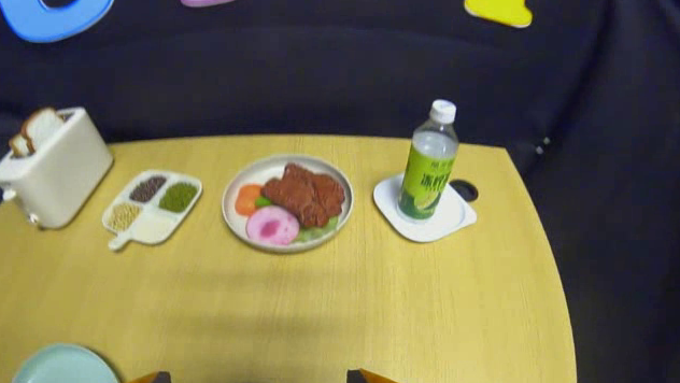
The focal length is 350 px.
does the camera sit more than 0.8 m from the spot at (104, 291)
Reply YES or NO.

NO

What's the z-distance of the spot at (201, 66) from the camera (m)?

0.618 m.

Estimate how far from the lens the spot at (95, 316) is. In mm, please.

It's 372 mm away.

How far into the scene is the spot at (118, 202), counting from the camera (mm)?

It's 538 mm away.

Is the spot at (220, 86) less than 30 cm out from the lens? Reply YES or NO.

NO

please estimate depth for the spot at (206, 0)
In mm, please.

It's about 511 mm away.

